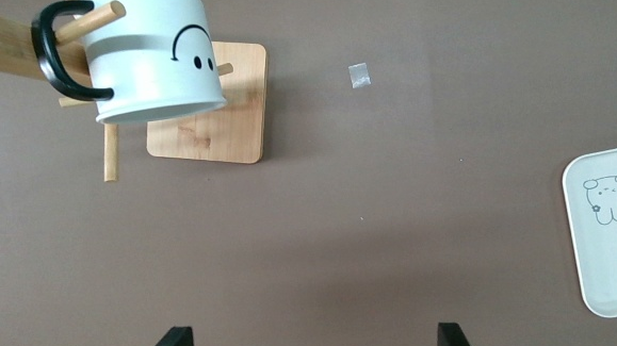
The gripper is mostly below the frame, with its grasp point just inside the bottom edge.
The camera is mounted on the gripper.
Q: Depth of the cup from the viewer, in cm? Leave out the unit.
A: 25.8
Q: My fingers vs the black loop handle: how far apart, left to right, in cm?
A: 15.6 to the left
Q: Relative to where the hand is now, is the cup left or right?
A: left
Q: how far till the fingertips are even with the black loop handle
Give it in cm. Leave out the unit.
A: 7.7
